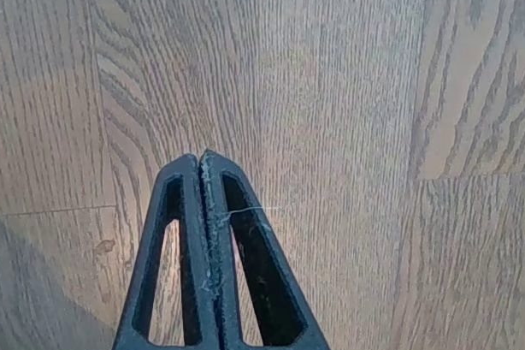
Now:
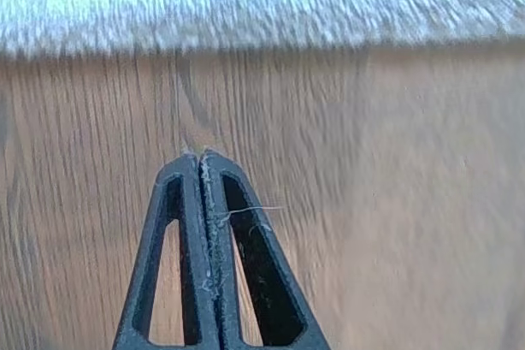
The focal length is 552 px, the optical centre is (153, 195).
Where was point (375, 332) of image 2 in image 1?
[291, 149]
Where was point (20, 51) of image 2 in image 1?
out of view
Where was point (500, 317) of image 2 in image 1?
[403, 119]
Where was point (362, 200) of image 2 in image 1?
[265, 6]
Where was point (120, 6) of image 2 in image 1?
out of view
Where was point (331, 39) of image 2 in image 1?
out of view
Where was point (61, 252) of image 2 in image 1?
out of view
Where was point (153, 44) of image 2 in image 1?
out of view
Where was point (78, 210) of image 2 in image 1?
out of view
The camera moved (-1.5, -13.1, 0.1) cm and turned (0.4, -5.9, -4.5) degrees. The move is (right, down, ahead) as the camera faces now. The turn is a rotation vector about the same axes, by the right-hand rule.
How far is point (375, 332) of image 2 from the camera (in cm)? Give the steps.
Same point in image 1: (291, 149)
Lens distortion: small
Without the rotation = (291, 149) rotated by (-0.4, 5.9, 4.5) degrees = (356, 165)
Parallax in y = 165 − 332 = -167 px
Pixels from centre = 165 − 195 = -30 px
Depth = (focal length × move down − pixels from centre × move ahead) ÷ parallax = (552 × (-13.1) − (-30) × 0.1) ÷ (-167) = (-7231.2 − (-3)) ÷ (-167) = -7228.2 ÷ (-167) = 43.3 cm
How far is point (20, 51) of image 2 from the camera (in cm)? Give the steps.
Same point in image 1: out of view, so can't triangulate
Depth by eye ≈ 38.0 cm
